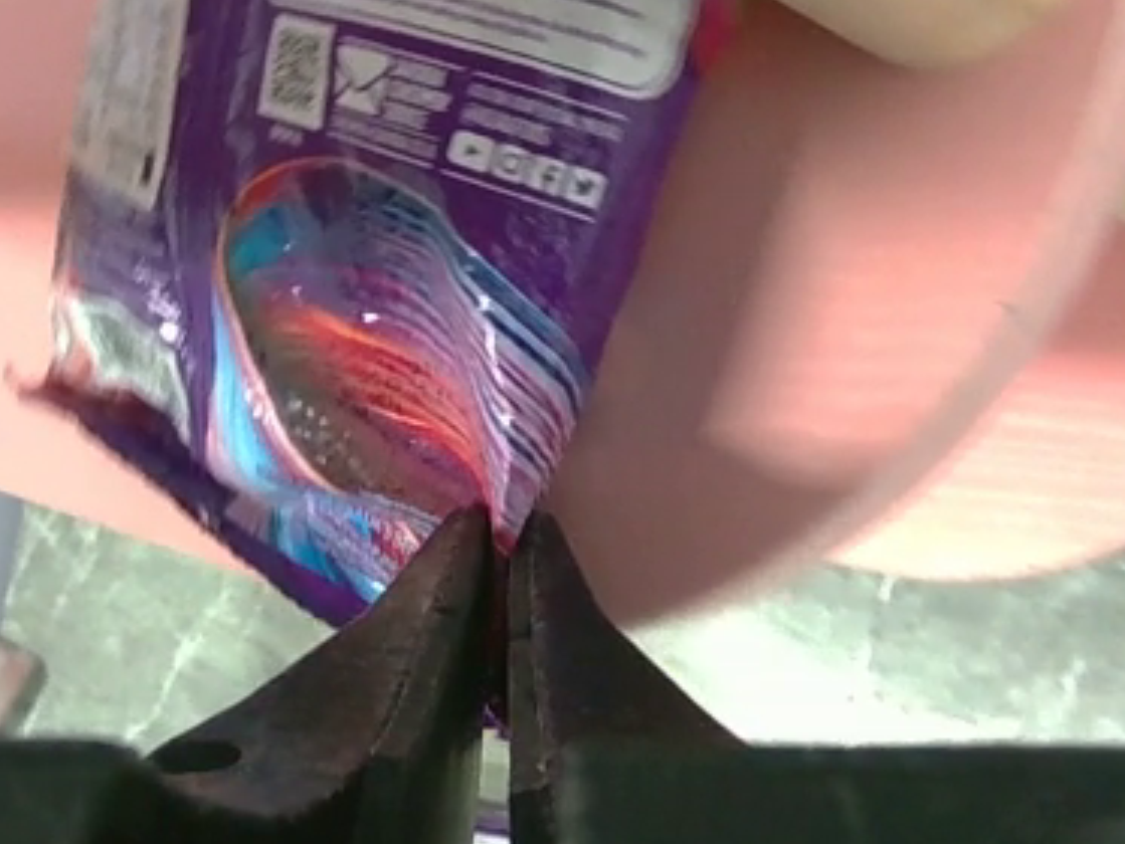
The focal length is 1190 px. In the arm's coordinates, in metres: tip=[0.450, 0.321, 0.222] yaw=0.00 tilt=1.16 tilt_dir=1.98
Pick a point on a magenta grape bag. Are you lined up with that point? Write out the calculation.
Magenta grape bag: pixel (393, 70)
Where the gripper would land if lowered straight down: (1026, 543)
Error right in the image ≈ 0.004 m
Error up in the image ≈ 0.053 m
Image right, in the arm's axes = (cos(yaw), sin(yaw)) = (cos(0.00), sin(0.00)) = (1.000, 0.000)
Image up, in the arm's axes = (-sin(yaw), cos(yaw)) = (0.000, 1.000)
Move = error right · image right + error up · image up = 0.004 · (1.000, 0.000) + 0.053 · (0.000, 1.000) = (0.004, 0.053) m
Target = tip + move = (0.450, 0.321) + (0.004, 0.053) = (0.454, 0.374) m
Length of the move = √(0.004² + 0.053²) = 0.053 m
Lined up (within 0.02 m)? 0.053 ≥ 0.02, so no
